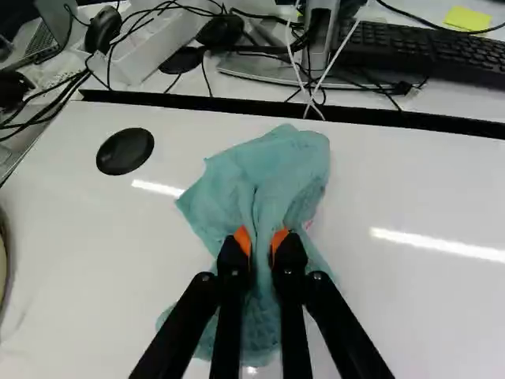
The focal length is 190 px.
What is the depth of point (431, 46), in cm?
28.2
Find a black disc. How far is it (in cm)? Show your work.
Position in the image: (125, 151)
Edge pixels: (99, 168), (151, 134)
Span in the image = sqrt((151 - 99)^2 + (168 - 134)^2) = 62 px
Real span: about 9.0 cm
Depth = focal length * real span / span in the image = 190 * 9.0 / 62 = 27.6 cm
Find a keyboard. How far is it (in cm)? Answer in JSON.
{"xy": [426, 51], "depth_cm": 27.3}
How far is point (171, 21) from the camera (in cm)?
34.2
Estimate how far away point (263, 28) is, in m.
0.372
